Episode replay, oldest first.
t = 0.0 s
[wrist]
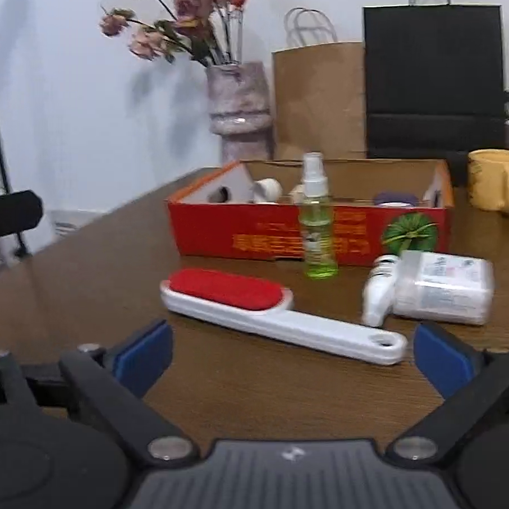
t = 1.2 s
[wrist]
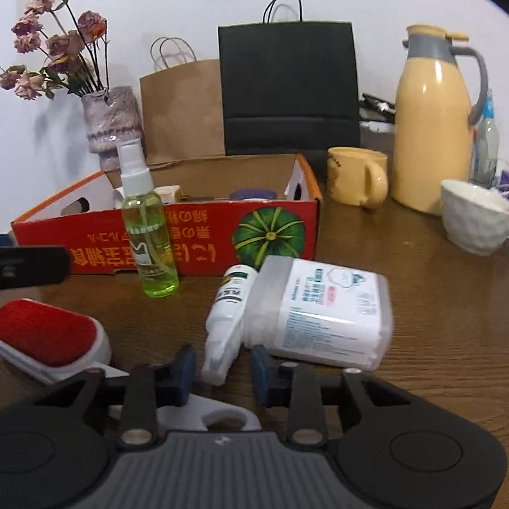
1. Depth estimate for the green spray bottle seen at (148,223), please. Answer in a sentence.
The green spray bottle seen at (148,223) appears at a camera distance of 0.203 meters.
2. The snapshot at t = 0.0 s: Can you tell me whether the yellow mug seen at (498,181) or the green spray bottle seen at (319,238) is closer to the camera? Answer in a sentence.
Looking at the yellow mug seen at (498,181) and the green spray bottle seen at (319,238), the camera sits closer to the green spray bottle.
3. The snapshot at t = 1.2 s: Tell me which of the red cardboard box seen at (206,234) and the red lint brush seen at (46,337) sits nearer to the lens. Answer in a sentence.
Between the red lint brush seen at (46,337) and the red cardboard box seen at (206,234), the nearer to the camera turns out to be the red lint brush.
